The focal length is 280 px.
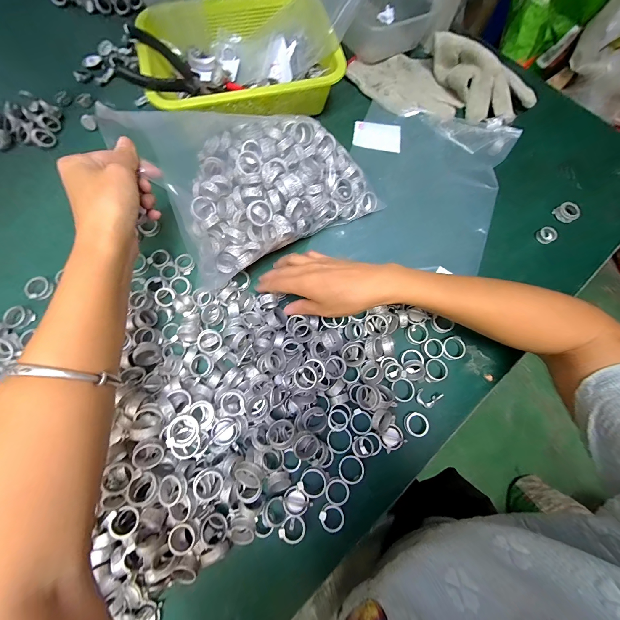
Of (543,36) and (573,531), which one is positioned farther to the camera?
(543,36)

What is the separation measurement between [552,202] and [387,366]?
0.36m

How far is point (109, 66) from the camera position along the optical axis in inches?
17.85

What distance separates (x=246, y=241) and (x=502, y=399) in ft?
3.57

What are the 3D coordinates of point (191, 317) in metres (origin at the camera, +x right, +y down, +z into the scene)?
(-0.144, 0.009, 0.336)

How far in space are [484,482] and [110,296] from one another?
4.246 ft

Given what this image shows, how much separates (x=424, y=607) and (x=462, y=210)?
425 millimetres

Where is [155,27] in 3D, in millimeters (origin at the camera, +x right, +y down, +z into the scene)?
(-226, -414, 407)

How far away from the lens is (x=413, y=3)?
1.646 feet

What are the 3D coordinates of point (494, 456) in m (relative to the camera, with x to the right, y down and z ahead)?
(0.670, 0.534, 1.010)

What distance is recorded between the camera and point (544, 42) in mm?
1066

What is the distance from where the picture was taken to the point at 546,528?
23.3 cm

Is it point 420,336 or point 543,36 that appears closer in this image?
point 420,336

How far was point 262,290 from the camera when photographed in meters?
0.34

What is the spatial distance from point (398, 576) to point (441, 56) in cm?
67.1

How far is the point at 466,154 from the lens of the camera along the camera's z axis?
42.7 cm

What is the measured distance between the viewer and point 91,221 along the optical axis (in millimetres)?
209

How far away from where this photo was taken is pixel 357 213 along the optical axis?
1.251ft

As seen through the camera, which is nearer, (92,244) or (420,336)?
(92,244)

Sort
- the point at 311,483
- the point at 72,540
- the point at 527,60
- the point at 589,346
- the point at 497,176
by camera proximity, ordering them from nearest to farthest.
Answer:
the point at 72,540, the point at 589,346, the point at 311,483, the point at 497,176, the point at 527,60

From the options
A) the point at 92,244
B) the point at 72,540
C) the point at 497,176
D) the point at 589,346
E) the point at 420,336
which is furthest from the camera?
the point at 497,176

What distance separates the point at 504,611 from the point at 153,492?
11.03 inches

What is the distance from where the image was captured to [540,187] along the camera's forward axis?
421 mm
